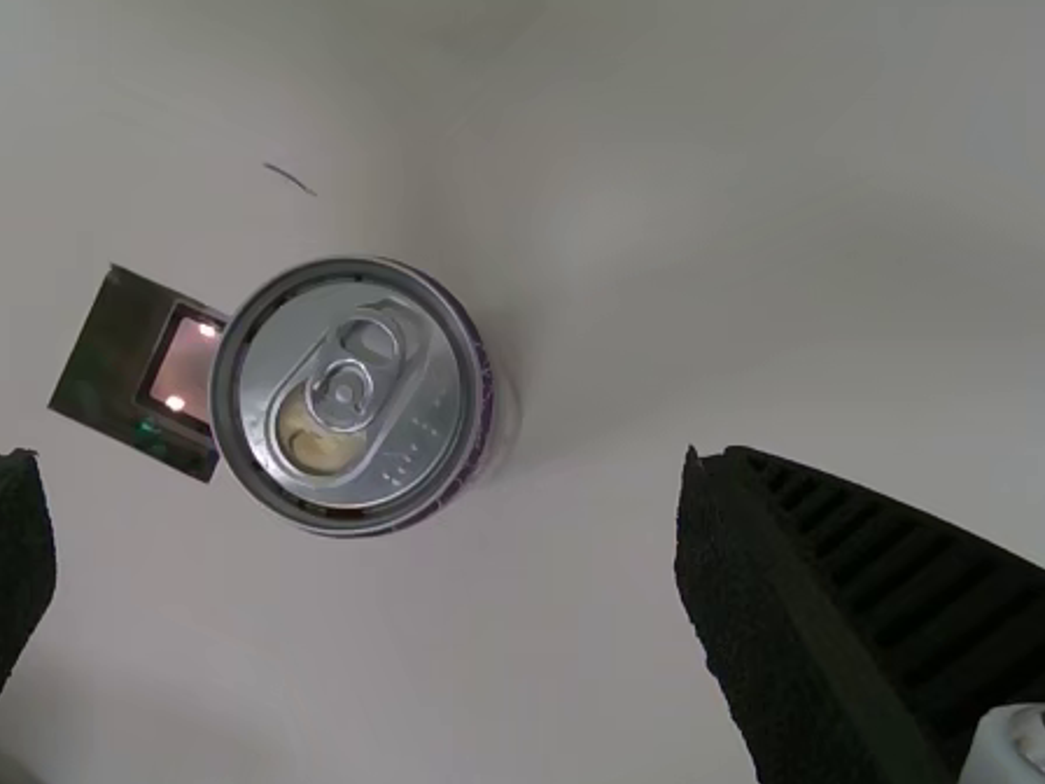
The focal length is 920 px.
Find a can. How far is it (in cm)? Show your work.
Location: (360, 407)
Edges: (289, 271), (414, 521)
Size in pixels = √((414 − 289)² + (521 − 271)²) = 280 px
Physical size ≈ 5.6 cm
Depth = focal length × physical size / size in pixels = 920 × 5.6 / 280 = 18.4 cm
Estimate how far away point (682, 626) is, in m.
0.317
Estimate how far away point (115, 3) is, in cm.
35.5
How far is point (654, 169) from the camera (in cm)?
32.4
